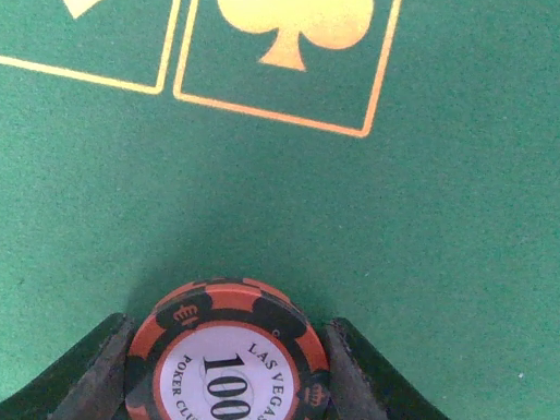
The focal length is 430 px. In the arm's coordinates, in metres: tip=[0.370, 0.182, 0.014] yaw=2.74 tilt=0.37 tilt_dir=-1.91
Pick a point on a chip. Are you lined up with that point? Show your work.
Chip: pixel (229, 370)
Where the gripper would land: (230, 341)
Error right in the image ≈ 0.001 m
Error up in the image ≈ 0.001 m
Image right, in the arm's axes = (cos(yaw), sin(yaw)) = (cos(2.74), sin(2.74)) = (-0.920, 0.391)
Image up, in the arm's axes = (-sin(yaw), cos(yaw)) = (-0.391, -0.920)
Move = error right * image right + error up * image up = 0.001 * (-0.920, 0.391) + 0.001 * (-0.391, -0.920) = (-0.001, -0.001) m
Target = tip + move = (0.370, 0.182) + (-0.001, -0.001) = (0.369, 0.181) m
Length of the move = sqrt((-0.001)^2 + (-0.001)^2) = 0.001 m
Lined up (within 0.02 m)? 0.001 < 0.02, so yes
